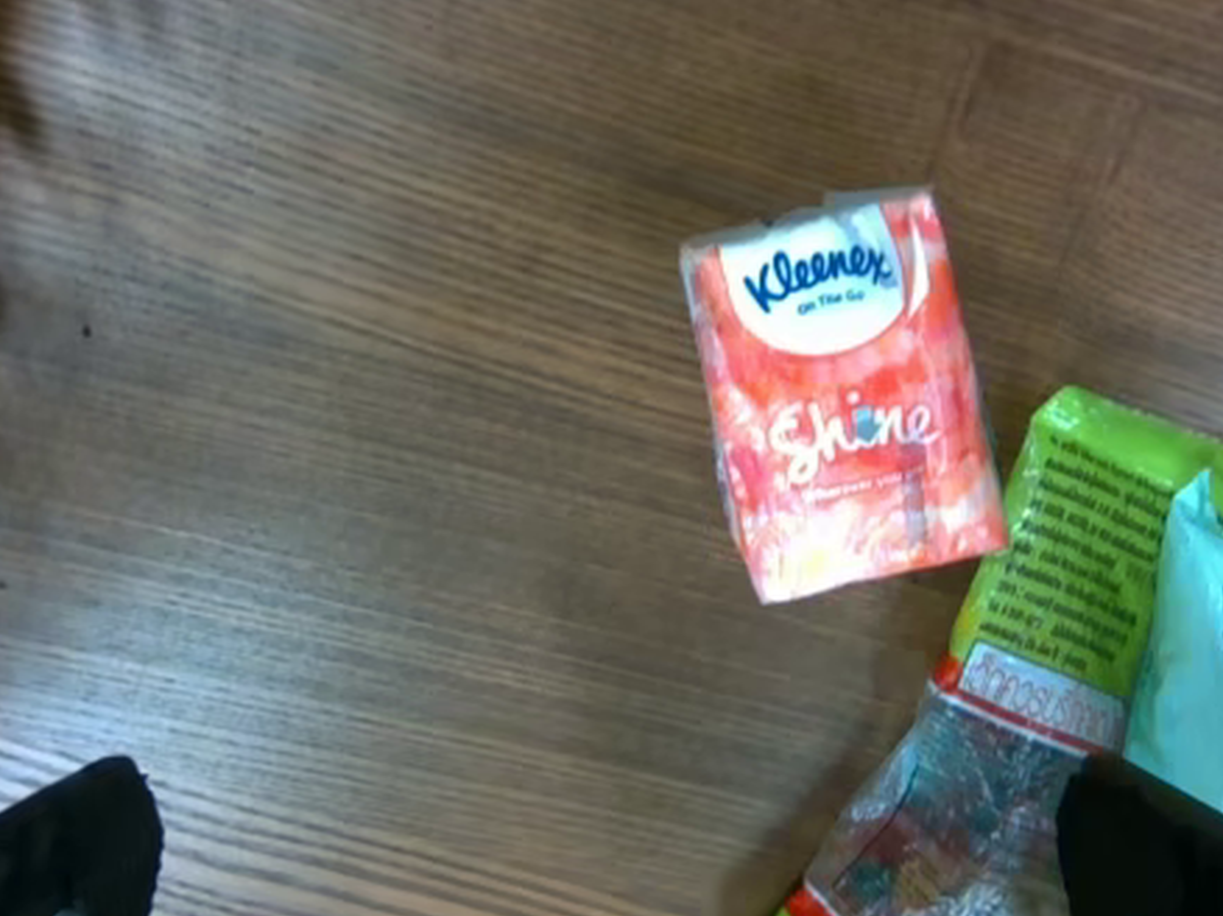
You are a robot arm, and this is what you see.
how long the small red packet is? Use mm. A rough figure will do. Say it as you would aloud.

seventy-four millimetres

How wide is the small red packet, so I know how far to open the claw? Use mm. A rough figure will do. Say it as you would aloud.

fifty-one millimetres

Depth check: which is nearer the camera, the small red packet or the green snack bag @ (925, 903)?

the small red packet

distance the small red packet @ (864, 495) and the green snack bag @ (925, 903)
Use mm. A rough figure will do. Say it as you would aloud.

one hundred six millimetres

